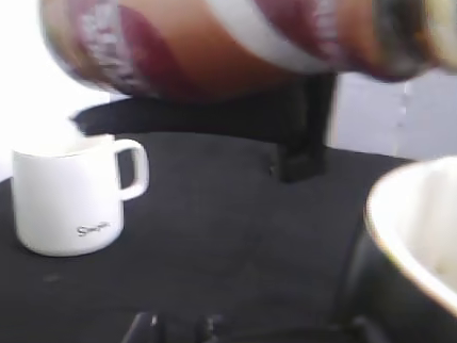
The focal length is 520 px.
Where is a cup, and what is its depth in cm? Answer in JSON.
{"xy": [68, 194], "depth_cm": 41.4}
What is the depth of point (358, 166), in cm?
59.6
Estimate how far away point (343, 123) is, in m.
0.65
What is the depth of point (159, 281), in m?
0.39
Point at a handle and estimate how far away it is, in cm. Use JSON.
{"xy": [137, 189], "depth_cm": 49.0}
